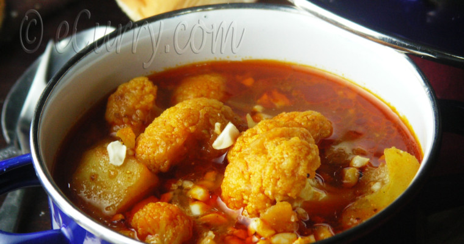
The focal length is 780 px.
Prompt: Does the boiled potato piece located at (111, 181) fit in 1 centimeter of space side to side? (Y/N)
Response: N

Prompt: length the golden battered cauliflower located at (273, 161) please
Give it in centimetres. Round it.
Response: 5 centimeters

